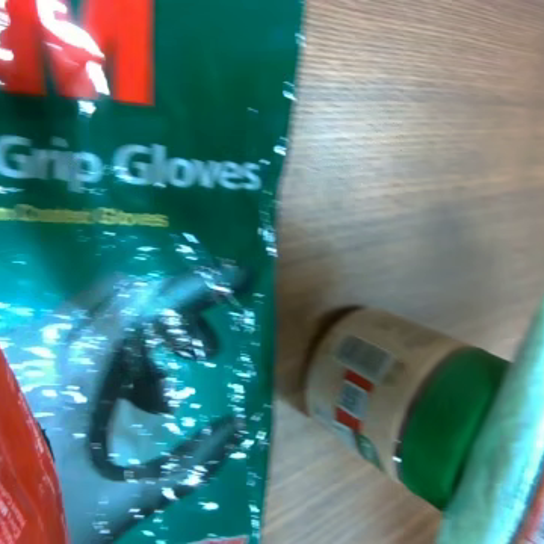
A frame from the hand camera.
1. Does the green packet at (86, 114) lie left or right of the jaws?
left
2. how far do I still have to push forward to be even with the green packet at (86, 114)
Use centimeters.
4.8
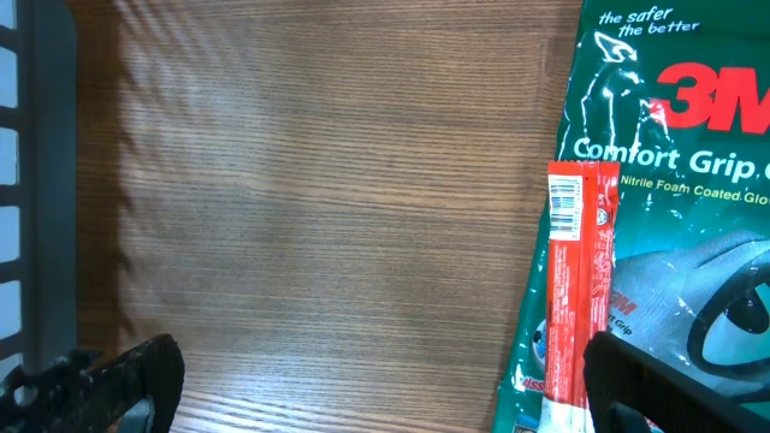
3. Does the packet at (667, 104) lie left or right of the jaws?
right
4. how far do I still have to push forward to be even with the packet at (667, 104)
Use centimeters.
11.5
